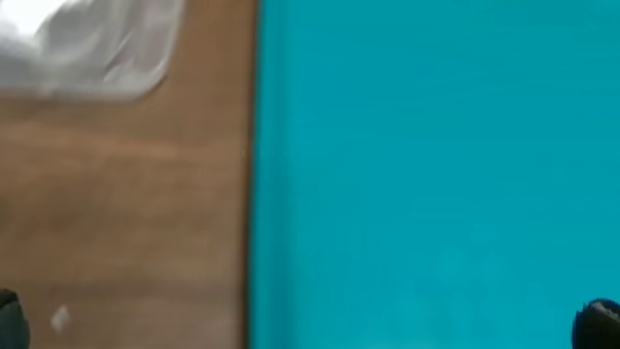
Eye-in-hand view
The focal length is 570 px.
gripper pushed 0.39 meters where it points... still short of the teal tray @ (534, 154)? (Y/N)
N
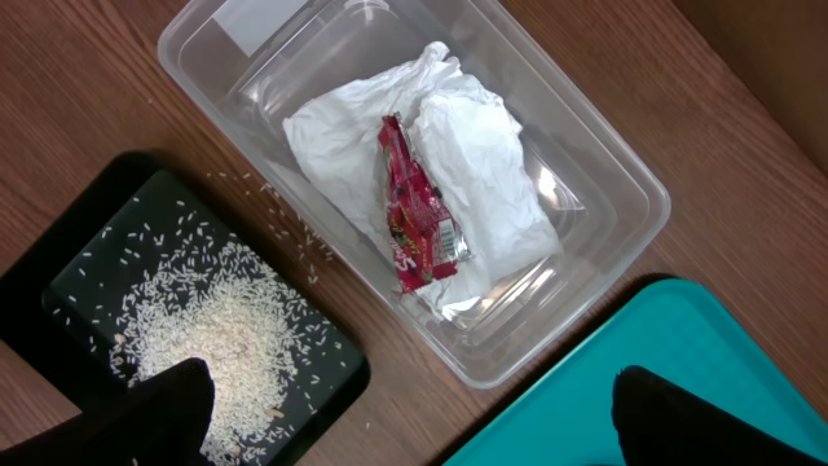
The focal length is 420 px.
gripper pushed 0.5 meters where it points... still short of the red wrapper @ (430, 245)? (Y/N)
N
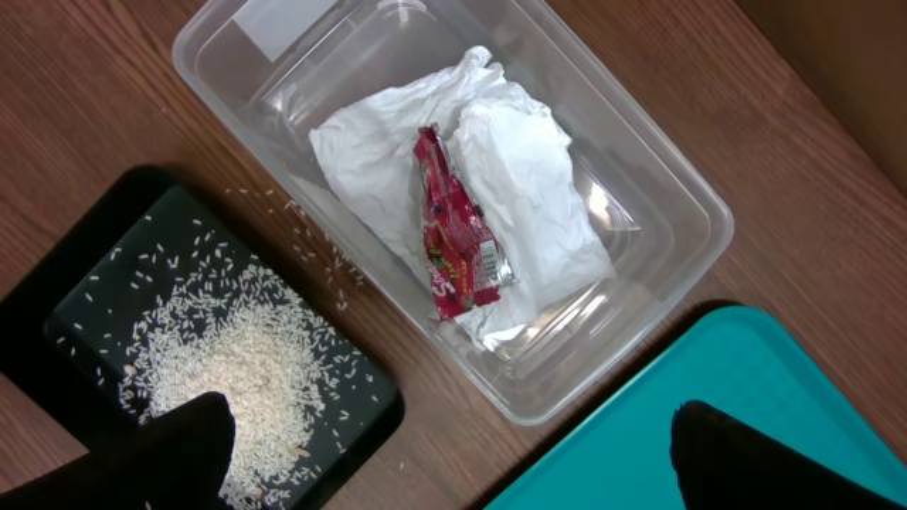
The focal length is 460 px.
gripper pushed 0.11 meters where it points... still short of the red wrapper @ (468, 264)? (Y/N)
Y
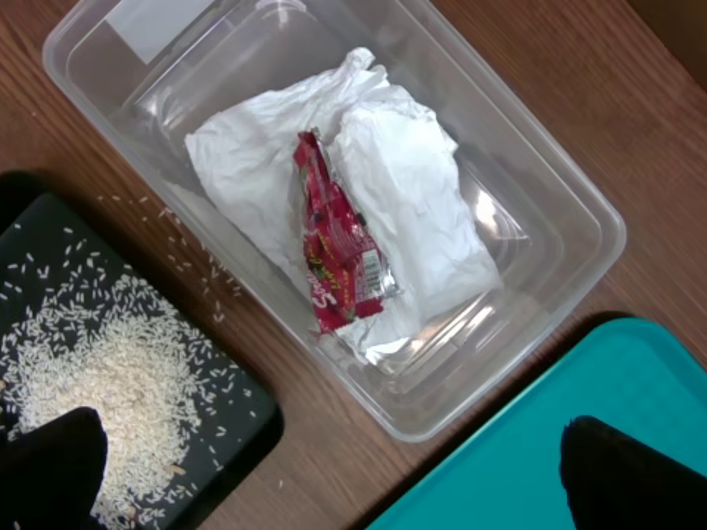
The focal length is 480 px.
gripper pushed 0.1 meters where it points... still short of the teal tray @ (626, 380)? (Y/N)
Y
